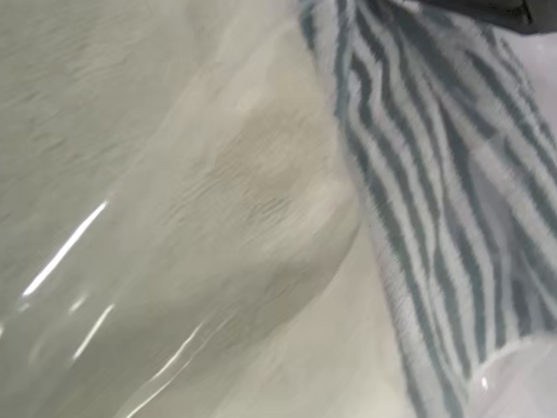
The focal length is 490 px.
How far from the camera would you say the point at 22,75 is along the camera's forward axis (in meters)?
0.15

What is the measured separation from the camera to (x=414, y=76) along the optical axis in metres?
0.21

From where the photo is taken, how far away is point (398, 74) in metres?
0.21

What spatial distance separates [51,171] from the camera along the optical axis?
14.8 cm

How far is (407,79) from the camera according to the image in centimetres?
21.0
